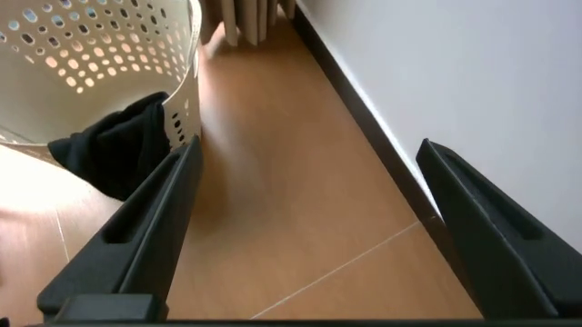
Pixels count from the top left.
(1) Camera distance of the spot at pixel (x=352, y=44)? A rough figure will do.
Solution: It's about 28 in away.
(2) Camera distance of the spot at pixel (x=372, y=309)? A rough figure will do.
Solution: It's about 27 in away.
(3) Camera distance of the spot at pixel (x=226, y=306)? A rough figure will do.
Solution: It's about 26 in away.
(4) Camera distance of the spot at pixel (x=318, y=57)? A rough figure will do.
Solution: It's about 34 in away.
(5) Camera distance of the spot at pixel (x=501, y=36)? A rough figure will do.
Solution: It's about 16 in away.
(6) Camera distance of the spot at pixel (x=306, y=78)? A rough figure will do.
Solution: It's about 34 in away.
